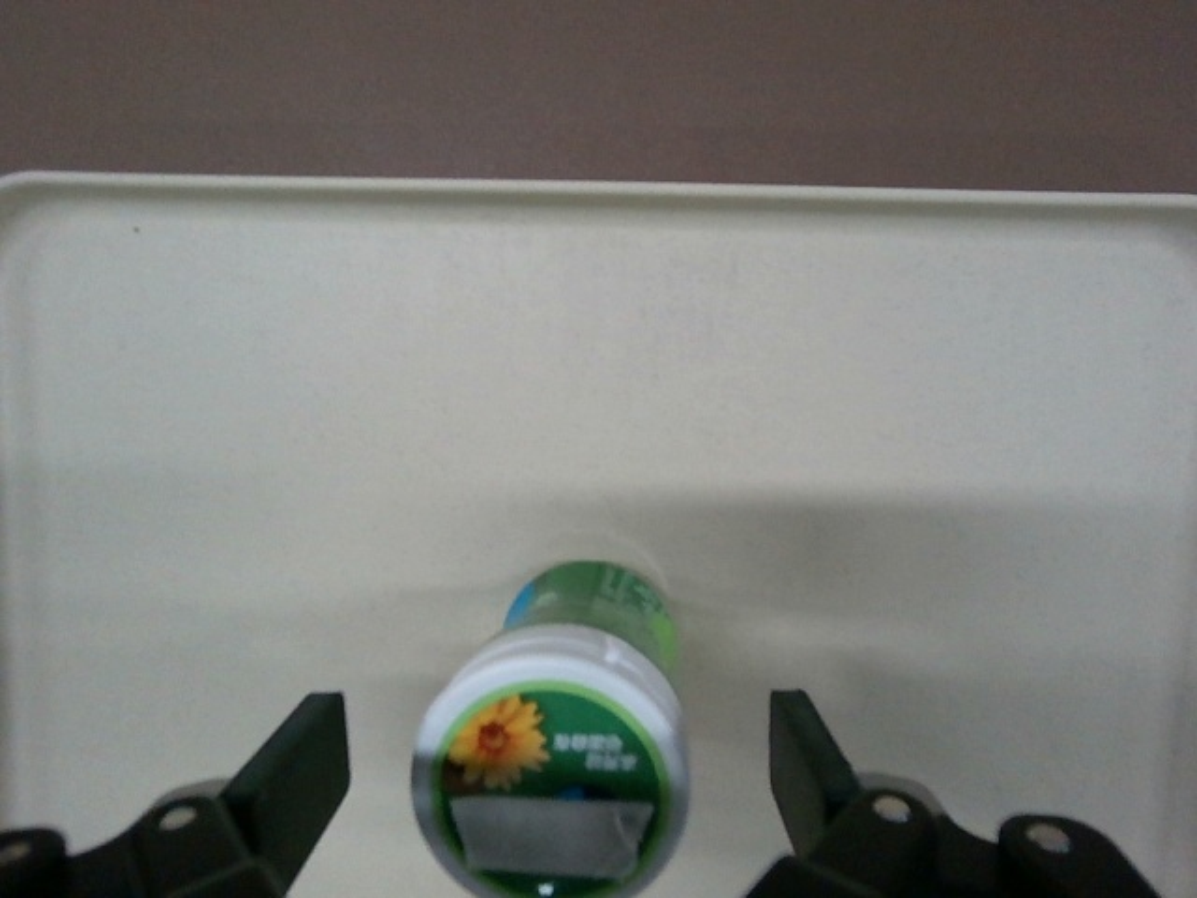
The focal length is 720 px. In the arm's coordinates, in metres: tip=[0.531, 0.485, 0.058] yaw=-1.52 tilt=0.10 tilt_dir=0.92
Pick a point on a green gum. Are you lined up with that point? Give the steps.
Green gum: pixel (552, 760)
Spot straight below the gripper: (561, 697)
Gap right in the image ≈ 0.001 m
Gap up in the image ≈ -0.004 m
Image right, in the arm's axes = (cos(yaw), sin(yaw)) = (cos(-1.52), sin(-1.52)) = (0.051, -0.999)
Image up, in the arm's axes = (-sin(yaw), cos(yaw)) = (0.999, 0.051)
Move = gap right · image right + gap up · image up = 0.001 · (0.051, -0.999) + (-0.004) · (0.999, 0.051) = (-0.004, -0.001) m
Target = tip + move = (0.531, 0.485) + (-0.004, -0.001) = (0.527, 0.484) m
Distance to move = √((-0.004)² + (-0.001)²) = 0.004 m
Lined up (within 0.02 m)? 0.004 < 0.02, so yes
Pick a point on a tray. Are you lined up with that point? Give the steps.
Tray: pixel (189, 375)
Spot straight below the gripper: (561, 697)
Gap right in the image ≈ -0.123 m
Gap up in the image ≈ 0.074 m
Image right, in the arm's axes = (cos(yaw), sin(yaw)) = (cos(-1.52), sin(-1.52)) = (0.051, -0.999)
Image up, in the arm's axes = (-sin(yaw), cos(yaw)) = (0.999, 0.051)
Move = gap right · image right + gap up · image up = -0.123 · (0.051, -0.999) + 0.074 · (0.999, 0.051) = (0.068, 0.127) m
Target = tip + move = (0.531, 0.485) + (0.068, 0.127) = (0.599, 0.612) m
Distance to move = √(0.068² + 0.127²) = 0.144 m
Lined up (within 0.02 m)? 0.144 ≥ 0.02, so no
